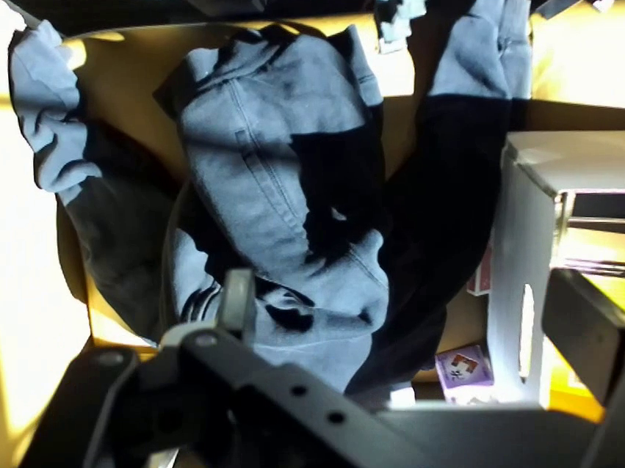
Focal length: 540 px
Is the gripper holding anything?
The gripper parts overlap the garment in view, but it isn't clear that they are holding or touching anything.
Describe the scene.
A dark, long-sleeved garment lies crumpled on a yellowish surface, crossed by strong light and deep shadows. A white box-like object with a slot stands on the right, near a small purple item. Black gripper parts fill the bottom of the view.
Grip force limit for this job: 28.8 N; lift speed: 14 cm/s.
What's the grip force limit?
The grip force limit is 28.8 N.
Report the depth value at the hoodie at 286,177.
Roughly 22.0 inches.
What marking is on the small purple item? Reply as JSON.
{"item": "small purple packet or box", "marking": "white patch with a red and dark design"}
